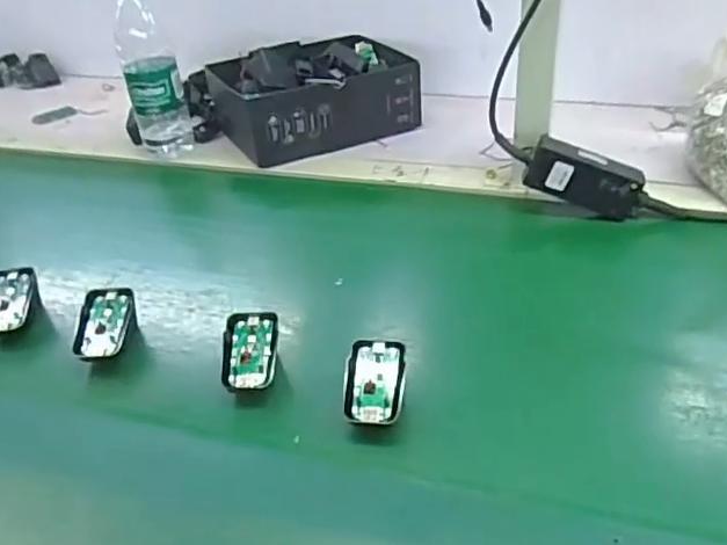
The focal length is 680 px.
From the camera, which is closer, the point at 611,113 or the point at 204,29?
the point at 611,113

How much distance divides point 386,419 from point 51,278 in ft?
1.329

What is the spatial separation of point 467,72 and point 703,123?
15.83 inches

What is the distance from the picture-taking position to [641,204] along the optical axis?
0.714m

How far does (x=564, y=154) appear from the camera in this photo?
0.692m

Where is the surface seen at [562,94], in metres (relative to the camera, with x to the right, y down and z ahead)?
(0.294, -0.262, 0.997)

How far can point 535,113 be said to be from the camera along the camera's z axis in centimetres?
70.7

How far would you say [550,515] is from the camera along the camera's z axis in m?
0.478

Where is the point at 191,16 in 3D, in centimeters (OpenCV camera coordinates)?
(-27.7, -41.3, 110.0)

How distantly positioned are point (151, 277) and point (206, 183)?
30.3 centimetres

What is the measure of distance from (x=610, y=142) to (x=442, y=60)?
0.304 metres

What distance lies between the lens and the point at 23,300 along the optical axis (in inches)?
25.16

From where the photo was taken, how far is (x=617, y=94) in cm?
99.1

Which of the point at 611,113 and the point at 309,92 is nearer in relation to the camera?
the point at 309,92

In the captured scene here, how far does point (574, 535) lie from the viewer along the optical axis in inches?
17.89

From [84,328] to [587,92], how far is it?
765mm

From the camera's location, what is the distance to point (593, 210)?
2.340 ft

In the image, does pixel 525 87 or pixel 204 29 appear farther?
pixel 204 29

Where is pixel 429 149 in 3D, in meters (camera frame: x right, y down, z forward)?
(0.086, -0.161, 0.886)

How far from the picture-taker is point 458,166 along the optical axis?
0.825 m

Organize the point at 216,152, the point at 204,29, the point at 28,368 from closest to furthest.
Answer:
1. the point at 28,368
2. the point at 216,152
3. the point at 204,29

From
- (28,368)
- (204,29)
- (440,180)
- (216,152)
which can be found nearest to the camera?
(28,368)

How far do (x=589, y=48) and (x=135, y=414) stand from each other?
0.799 meters
